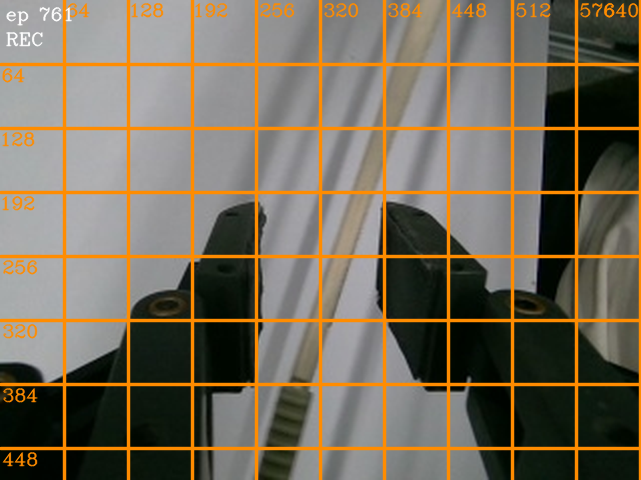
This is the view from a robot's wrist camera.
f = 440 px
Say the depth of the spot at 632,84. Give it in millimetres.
298mm
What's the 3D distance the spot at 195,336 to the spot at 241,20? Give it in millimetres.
264mm
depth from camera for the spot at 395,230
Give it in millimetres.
97mm
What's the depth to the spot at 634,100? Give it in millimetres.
299mm
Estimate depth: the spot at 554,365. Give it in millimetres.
63mm
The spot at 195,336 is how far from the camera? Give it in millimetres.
67mm
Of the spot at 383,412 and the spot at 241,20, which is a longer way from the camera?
the spot at 241,20
